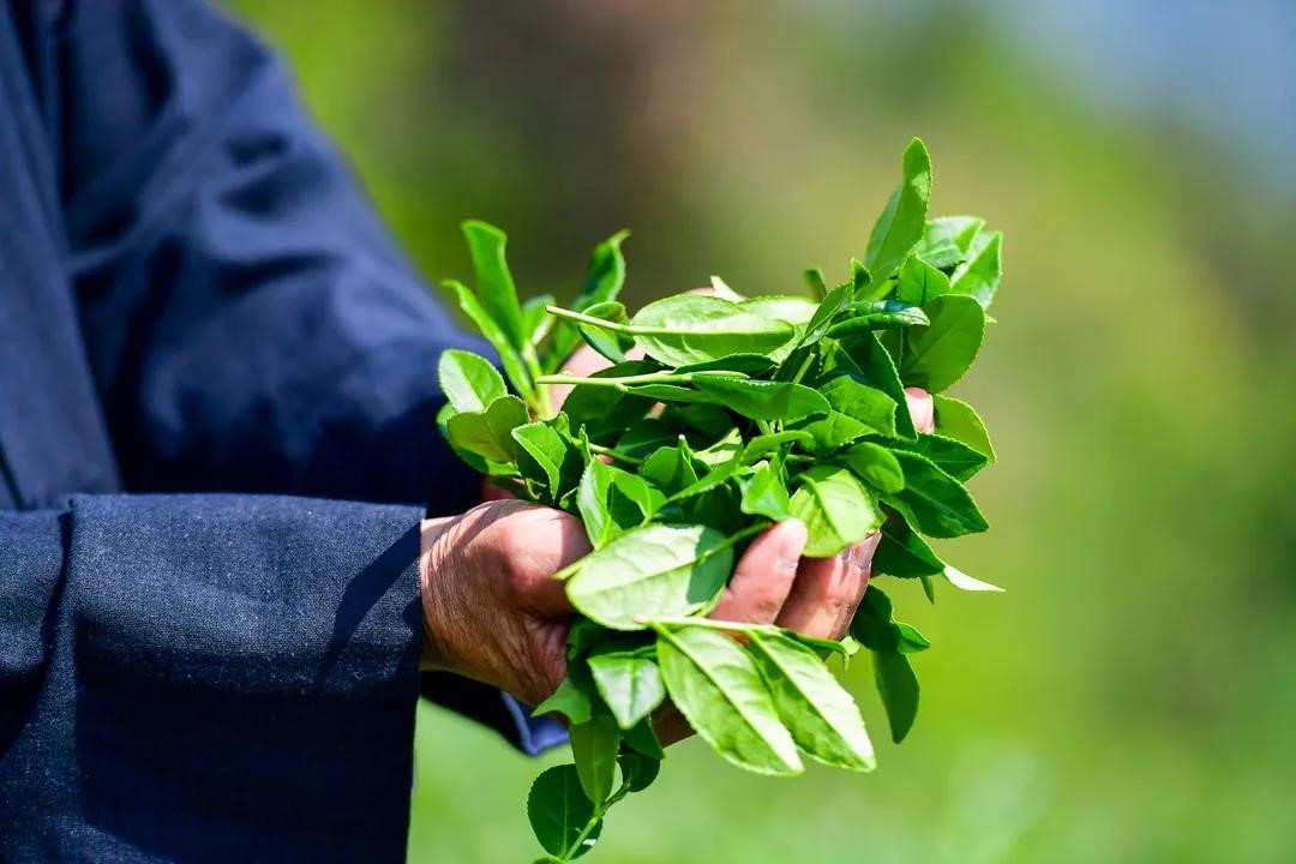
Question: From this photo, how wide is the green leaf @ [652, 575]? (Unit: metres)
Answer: Best guess: 0.033m.

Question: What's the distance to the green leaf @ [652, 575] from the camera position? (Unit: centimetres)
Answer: Depth: 67.2cm.

